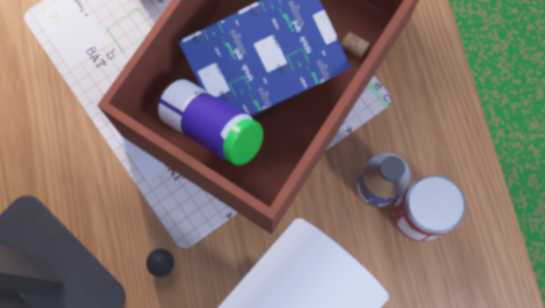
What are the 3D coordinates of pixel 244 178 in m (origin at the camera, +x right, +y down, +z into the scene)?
(-0.040, 0.035, 1.096)

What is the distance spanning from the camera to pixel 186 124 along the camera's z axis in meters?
0.981

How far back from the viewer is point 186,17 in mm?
1038

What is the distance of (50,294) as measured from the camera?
104.4 centimetres

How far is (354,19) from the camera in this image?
114.7 centimetres

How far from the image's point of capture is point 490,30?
195.6cm

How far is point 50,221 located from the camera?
3.524 ft

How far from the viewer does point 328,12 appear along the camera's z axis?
1.149m

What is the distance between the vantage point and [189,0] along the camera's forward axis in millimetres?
1005

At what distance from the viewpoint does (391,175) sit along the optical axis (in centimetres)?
95.4
